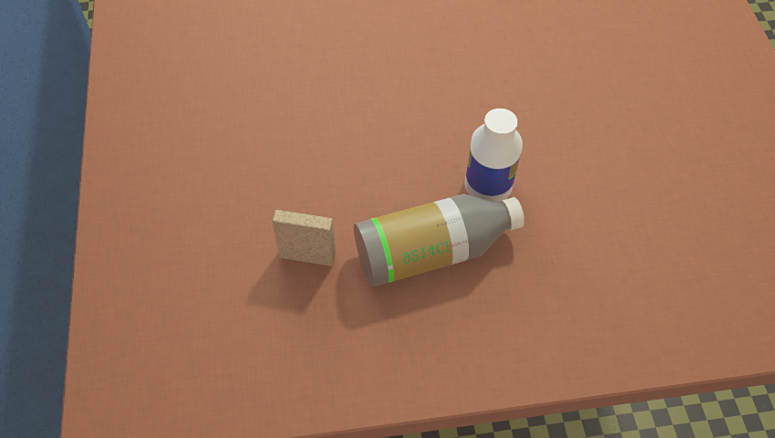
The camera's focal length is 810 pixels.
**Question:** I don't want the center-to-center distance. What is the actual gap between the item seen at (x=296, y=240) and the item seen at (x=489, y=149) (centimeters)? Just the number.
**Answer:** 15.2

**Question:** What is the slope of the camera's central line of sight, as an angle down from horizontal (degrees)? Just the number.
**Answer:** 57

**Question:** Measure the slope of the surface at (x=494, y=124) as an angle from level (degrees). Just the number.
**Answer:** 1

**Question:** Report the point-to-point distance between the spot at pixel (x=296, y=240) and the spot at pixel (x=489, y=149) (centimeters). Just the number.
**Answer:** 19.9

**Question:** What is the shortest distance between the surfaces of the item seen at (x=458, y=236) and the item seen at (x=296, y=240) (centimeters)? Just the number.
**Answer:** 2.0

